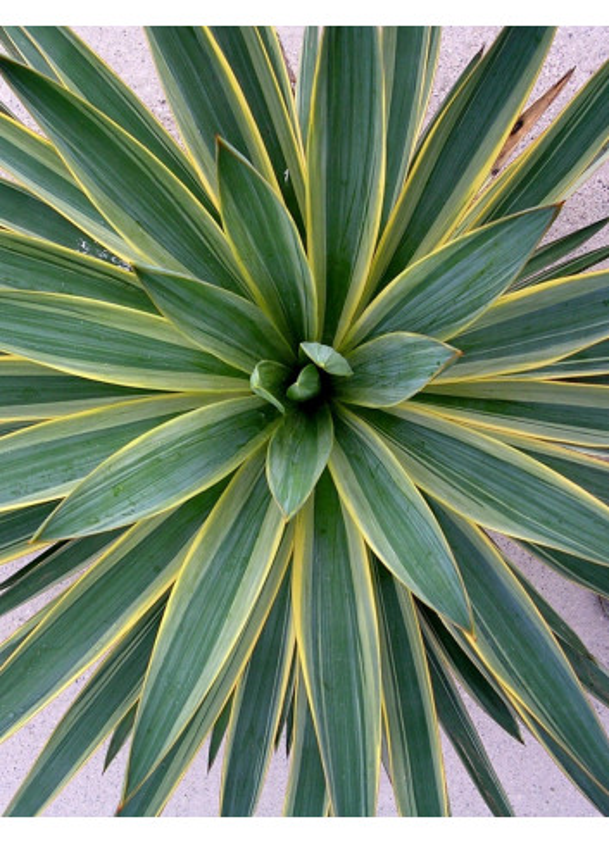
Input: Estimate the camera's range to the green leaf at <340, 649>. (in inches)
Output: roughly 30.1in
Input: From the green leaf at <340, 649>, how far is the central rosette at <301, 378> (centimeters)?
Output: roughly 19.9cm
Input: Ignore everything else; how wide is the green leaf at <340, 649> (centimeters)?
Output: roughly 5.7cm
